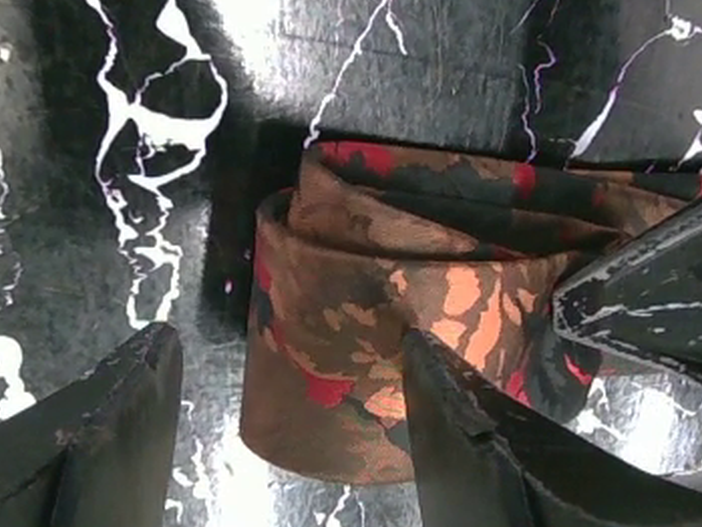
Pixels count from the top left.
Camera distance of the loose roll seen at (395, 322) in millimetres? A rough figure will do. Leave out the unit.
Answer: 155
Going by depth from the camera, is the surface at (224, 264) the nearer one relative to the surface at (29, 41)?
Answer: No
Could you estimate how far the surface at (240, 137) is from the camera in millimetres? A rough figure will do. Leave out the unit.
Answer: 169
Please report the distance between the lens and the surface at (453, 254). (in millimetres) A rough figure will do. Leave out the unit.
Answer: 163
Of the surface at (471, 212) and the surface at (1, 465), which sits deeper in the scene?
Answer: surface at (471, 212)
